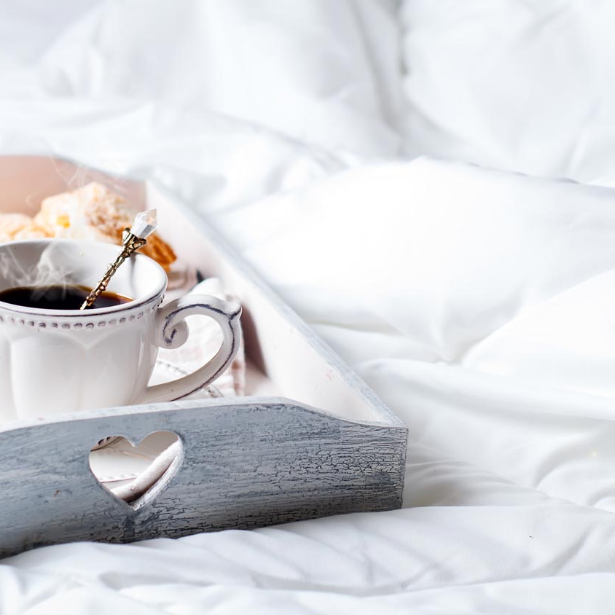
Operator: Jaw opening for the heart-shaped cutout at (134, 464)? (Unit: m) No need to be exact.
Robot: 0.04
